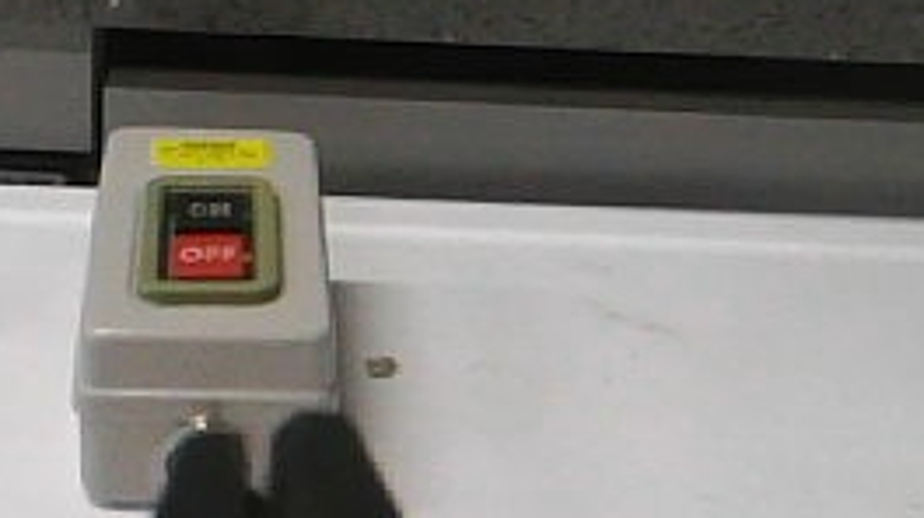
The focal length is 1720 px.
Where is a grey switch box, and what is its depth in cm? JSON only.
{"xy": [204, 285], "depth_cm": 39.1}
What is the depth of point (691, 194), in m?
0.548
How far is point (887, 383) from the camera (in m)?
0.461
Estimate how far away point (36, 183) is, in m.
0.548
